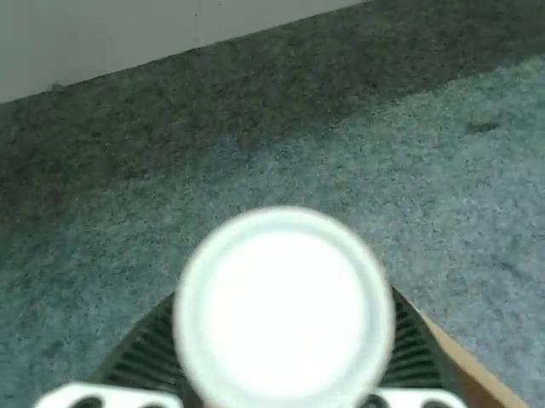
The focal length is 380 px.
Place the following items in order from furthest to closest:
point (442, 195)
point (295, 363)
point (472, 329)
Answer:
1. point (442, 195)
2. point (472, 329)
3. point (295, 363)

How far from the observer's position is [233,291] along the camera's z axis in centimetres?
7.5

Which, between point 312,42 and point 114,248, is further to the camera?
point 312,42

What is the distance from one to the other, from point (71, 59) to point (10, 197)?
9.9 cm

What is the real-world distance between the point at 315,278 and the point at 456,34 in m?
0.245

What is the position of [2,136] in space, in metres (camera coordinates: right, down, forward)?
(-0.183, -0.045, 0.252)

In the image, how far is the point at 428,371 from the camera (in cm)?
8.0

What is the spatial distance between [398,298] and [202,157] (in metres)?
0.157

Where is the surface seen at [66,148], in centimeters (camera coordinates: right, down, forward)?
(-13.5, -3.5, 24.1)

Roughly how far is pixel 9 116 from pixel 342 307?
0.281 m

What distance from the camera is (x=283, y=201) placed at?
209 mm

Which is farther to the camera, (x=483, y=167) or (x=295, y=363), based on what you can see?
(x=483, y=167)

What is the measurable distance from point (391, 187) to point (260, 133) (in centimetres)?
8.4

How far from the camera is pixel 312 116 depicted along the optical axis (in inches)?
9.26

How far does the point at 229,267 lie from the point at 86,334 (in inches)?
5.70

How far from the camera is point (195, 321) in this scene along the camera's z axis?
0.072 m

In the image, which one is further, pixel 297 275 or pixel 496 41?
pixel 496 41

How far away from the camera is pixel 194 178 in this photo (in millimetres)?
222

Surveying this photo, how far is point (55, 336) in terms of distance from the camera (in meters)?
0.186

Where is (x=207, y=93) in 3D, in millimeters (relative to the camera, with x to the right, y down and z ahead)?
(-49, -72, 252)

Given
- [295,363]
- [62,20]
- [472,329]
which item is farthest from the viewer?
[62,20]

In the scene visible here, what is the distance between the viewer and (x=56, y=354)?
18.2cm

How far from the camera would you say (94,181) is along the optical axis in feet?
0.746
